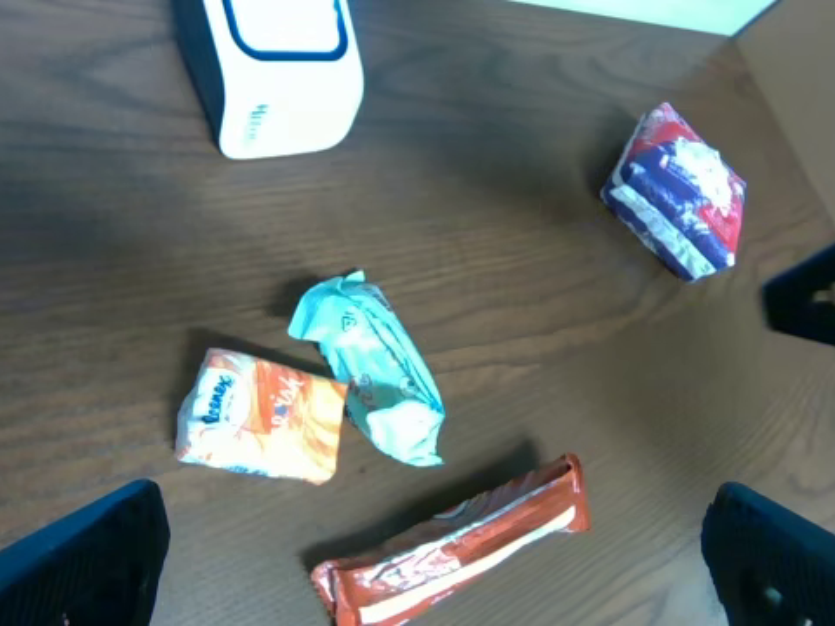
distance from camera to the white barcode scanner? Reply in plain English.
12.1 inches, roughly.
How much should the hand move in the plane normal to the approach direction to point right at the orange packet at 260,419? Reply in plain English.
It's 3.2 inches left and 3.6 inches down in the gripper's frame.
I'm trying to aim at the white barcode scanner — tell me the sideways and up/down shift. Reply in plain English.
That's 3.6 inches left and 2.6 inches up.
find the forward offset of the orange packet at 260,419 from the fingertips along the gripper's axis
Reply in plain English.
5.8 inches forward.
